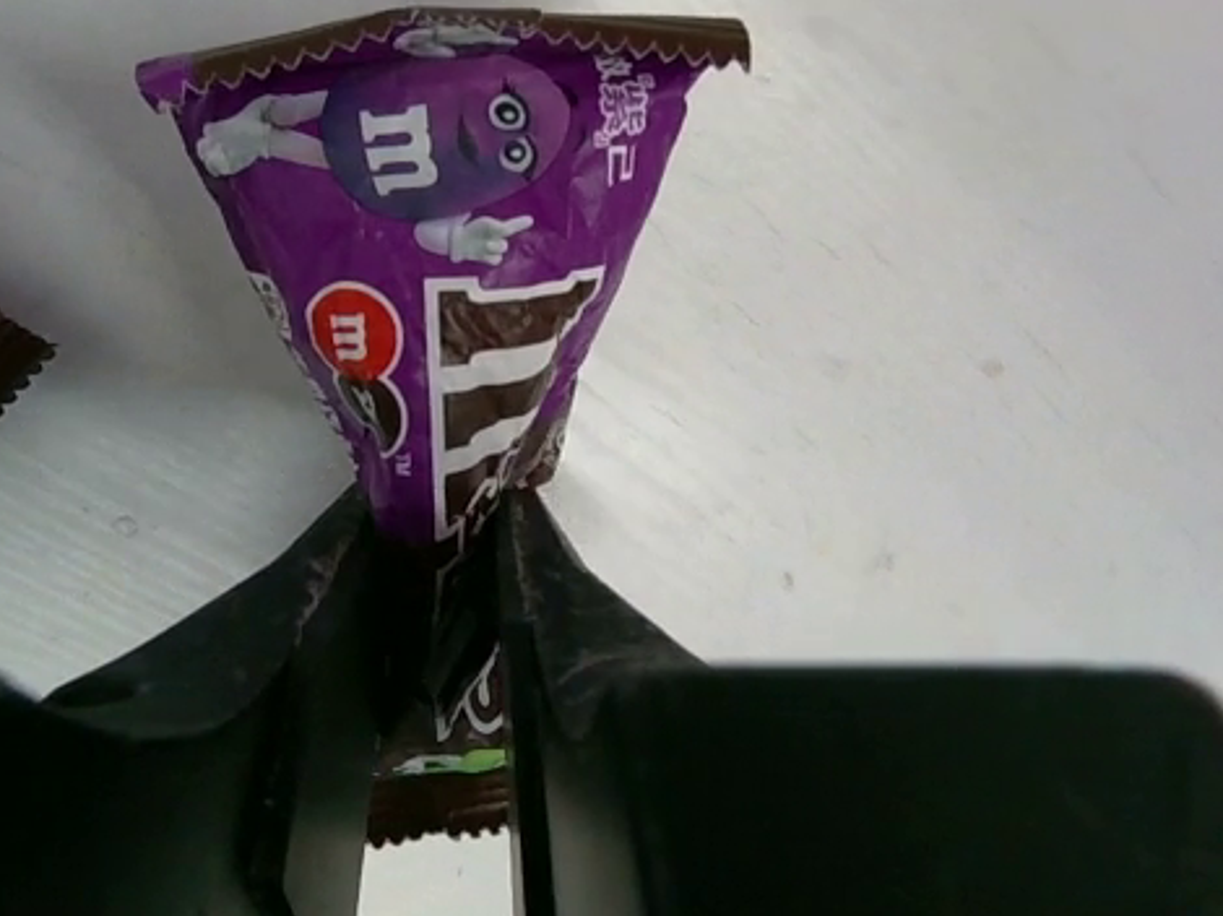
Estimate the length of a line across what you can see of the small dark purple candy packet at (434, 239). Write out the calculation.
True span ≈ 5.2 cm
Edges: (279, 325), (685, 102)
Span in the image = √((685 − 279)² + (325 − 102)²) = 463 px
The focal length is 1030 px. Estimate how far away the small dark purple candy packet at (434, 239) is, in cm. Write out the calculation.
Distance = focal length × true span ÷ span in the image = 1030 × 5.2 ÷ 463 = 11.6 cm
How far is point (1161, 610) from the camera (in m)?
0.226
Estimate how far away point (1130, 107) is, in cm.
16.2
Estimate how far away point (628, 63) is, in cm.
10.6
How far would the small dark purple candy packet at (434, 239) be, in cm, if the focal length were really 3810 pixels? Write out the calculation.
Distance = focal length × true span ÷ span in the image = 3810 × 5.2 ÷ 463 = 42.8 cm
